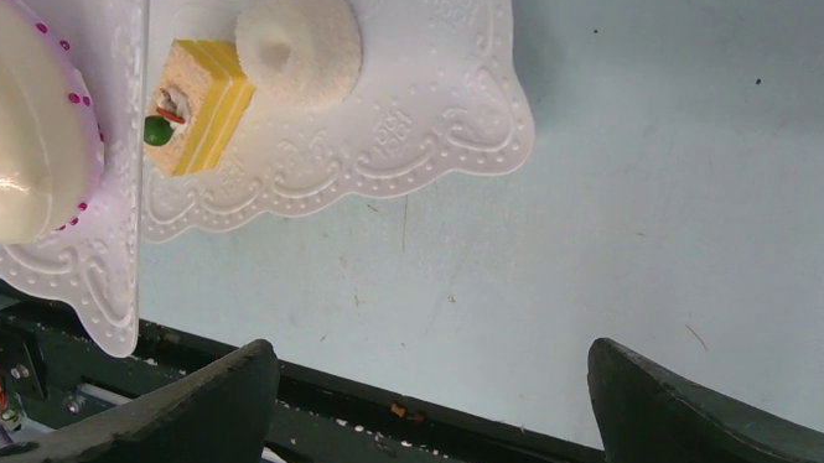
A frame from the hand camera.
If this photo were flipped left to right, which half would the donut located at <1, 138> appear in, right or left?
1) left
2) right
2
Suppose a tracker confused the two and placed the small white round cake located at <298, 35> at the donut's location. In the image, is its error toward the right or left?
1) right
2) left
2
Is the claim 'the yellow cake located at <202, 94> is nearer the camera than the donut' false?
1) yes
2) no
1
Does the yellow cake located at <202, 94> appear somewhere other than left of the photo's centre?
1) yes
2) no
2
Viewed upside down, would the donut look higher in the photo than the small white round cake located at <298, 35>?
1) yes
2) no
1
